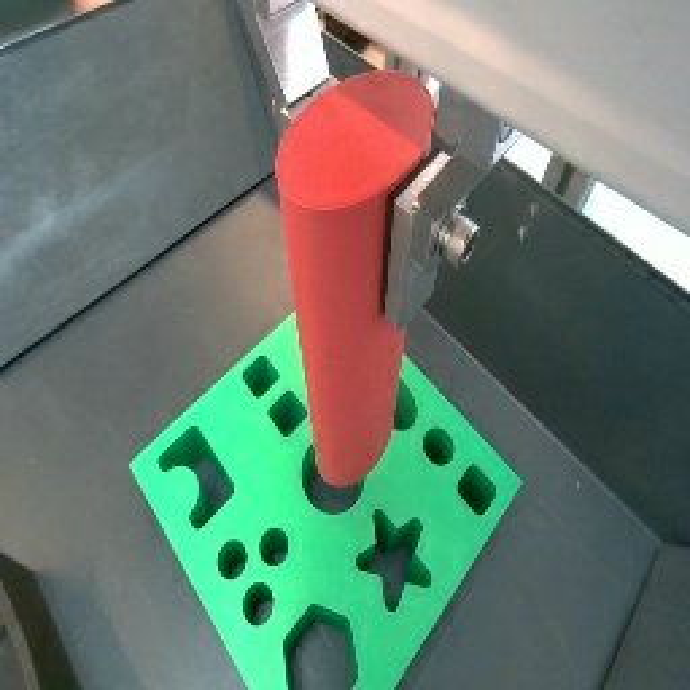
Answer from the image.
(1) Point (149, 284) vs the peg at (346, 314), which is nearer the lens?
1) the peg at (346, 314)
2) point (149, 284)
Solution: 1
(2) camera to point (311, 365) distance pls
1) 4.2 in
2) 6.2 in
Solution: 2
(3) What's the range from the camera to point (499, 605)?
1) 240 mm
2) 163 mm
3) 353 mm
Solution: 3
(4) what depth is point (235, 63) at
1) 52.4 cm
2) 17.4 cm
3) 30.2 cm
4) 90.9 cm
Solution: 1
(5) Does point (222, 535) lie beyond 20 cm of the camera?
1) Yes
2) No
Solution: 1
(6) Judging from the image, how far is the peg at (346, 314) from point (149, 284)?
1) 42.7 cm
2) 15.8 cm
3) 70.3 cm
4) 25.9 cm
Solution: 1
